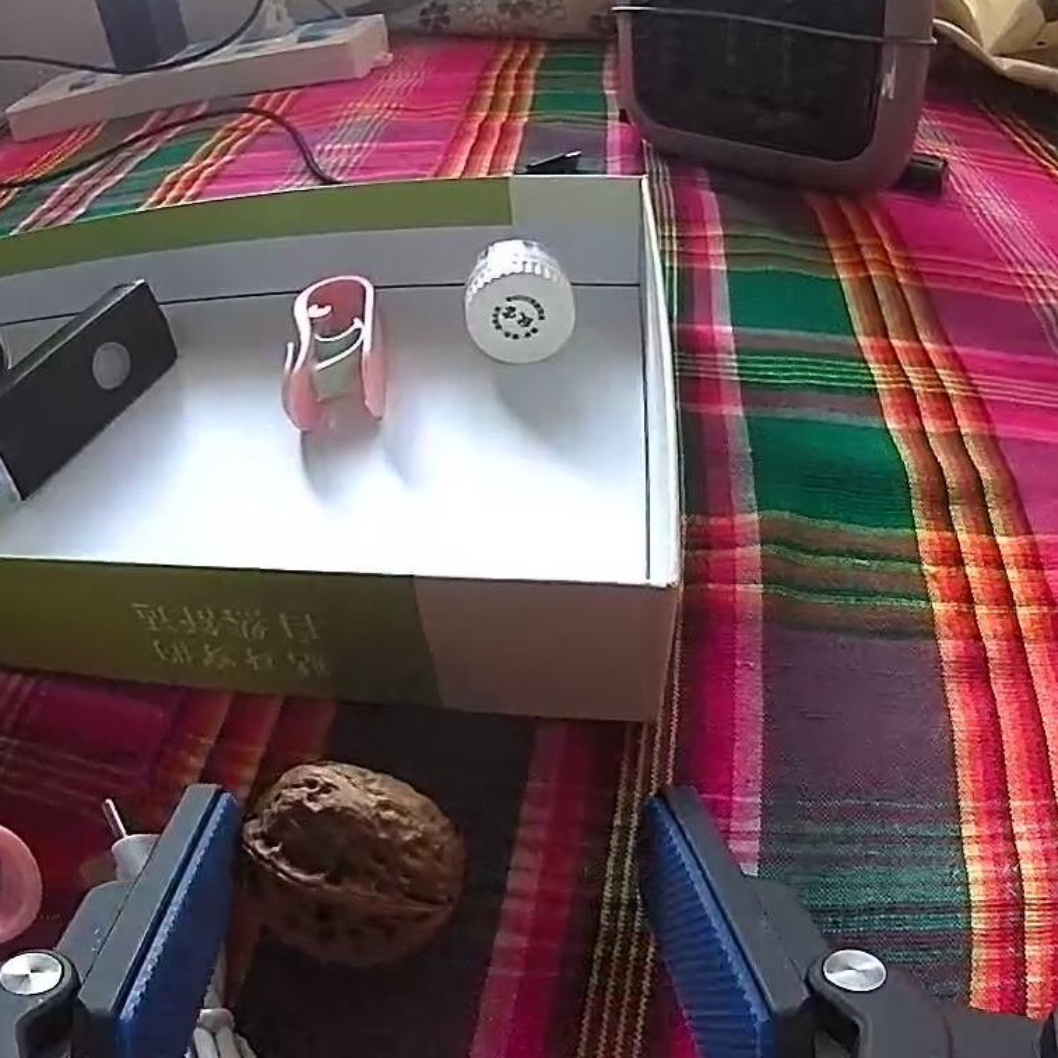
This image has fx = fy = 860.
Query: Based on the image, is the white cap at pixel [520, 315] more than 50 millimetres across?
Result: No.
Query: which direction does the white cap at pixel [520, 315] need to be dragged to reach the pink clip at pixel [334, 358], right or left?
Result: Left.
